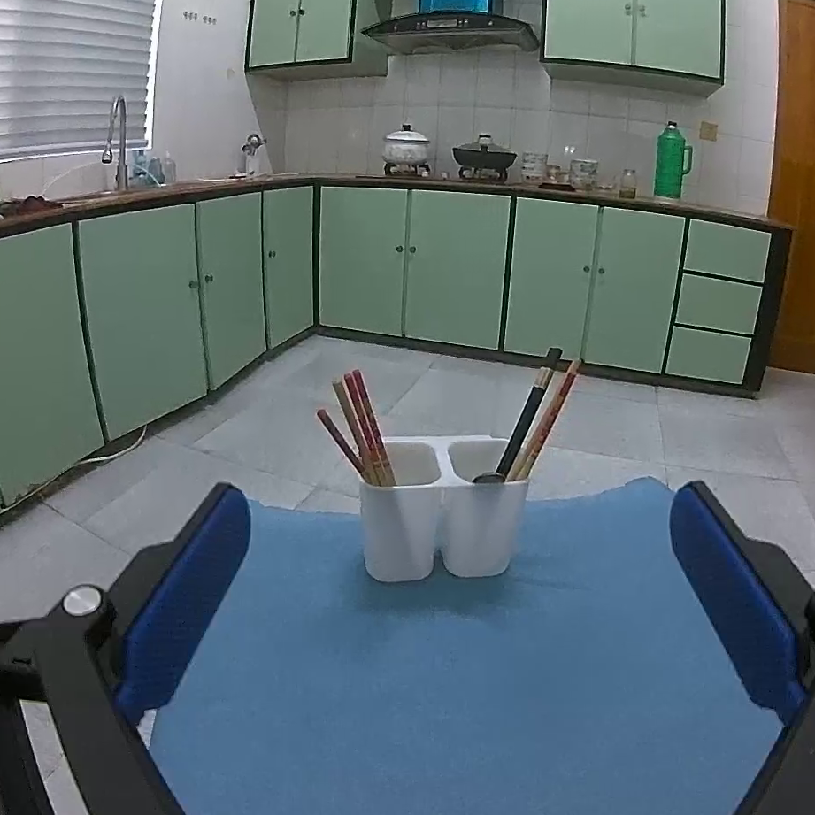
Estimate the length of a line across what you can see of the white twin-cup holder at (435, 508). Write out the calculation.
True size ≈ 14.2 cm
Opposite edges: (360, 511), (524, 505)
Size in pixels = √((524 − 360)² + (511 − 505)²) = 164 px
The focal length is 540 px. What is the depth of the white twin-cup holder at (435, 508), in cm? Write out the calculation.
Depth = focal length × true size / size in pixels = 540 × 14.2 / 164 = 46.8 cm
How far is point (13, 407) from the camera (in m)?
1.043
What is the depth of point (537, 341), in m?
2.370
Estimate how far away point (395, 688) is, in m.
0.365
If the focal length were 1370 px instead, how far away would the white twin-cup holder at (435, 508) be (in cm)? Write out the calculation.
Depth = focal length × true size / size in pixels = 1370 × 14.2 / 164 = 118.6 cm
